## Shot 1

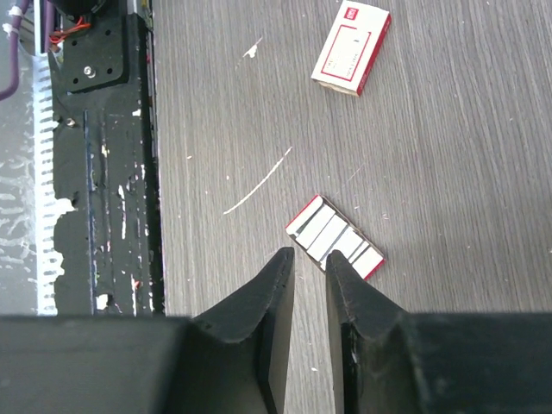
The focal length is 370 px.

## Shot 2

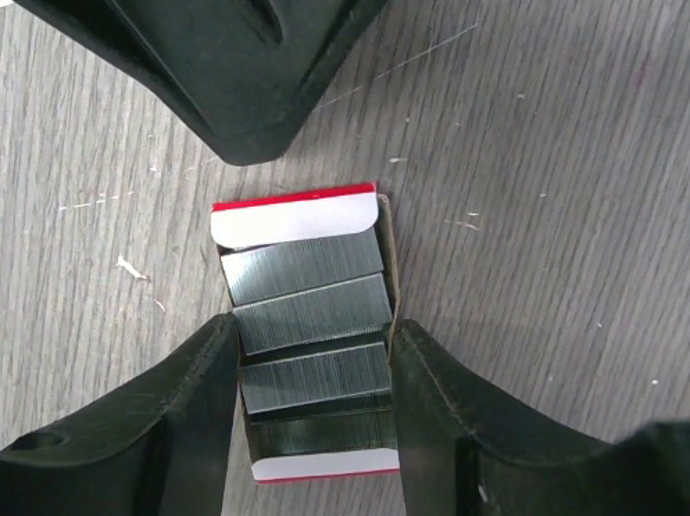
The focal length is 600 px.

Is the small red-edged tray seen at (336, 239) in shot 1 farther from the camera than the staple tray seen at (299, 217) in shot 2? Yes.
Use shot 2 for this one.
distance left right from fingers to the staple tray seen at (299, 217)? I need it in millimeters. 3 left
